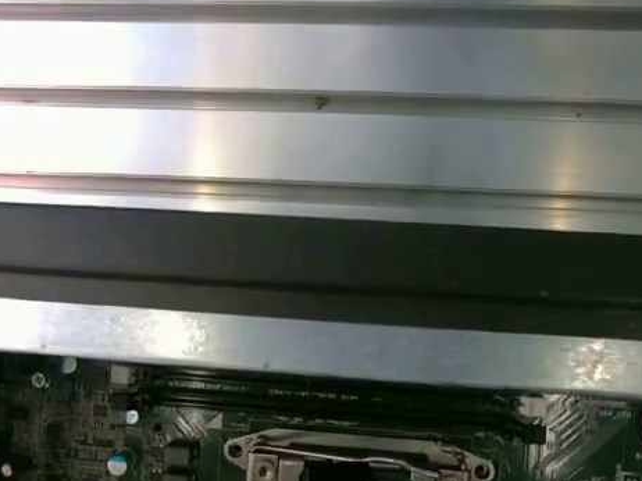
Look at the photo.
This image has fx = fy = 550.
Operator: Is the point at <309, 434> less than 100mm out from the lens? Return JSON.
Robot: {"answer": false}
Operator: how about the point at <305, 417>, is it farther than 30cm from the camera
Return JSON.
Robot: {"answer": false}
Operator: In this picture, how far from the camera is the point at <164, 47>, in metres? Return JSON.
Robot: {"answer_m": 0.251}
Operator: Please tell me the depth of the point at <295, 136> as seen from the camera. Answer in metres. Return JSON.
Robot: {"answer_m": 0.246}
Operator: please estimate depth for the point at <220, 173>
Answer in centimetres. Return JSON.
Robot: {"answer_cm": 24.5}
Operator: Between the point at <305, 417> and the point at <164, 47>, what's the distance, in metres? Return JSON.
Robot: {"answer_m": 0.173}
